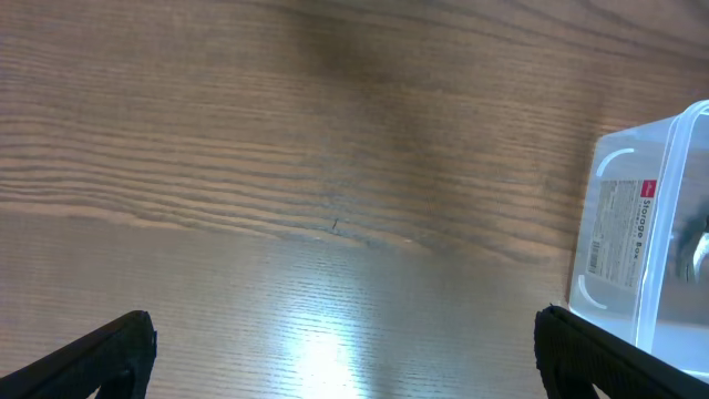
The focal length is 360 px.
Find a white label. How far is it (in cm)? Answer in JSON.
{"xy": [626, 200], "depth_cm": 25.2}
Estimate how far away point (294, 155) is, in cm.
31.5
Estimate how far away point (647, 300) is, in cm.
22.4
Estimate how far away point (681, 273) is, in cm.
32.9
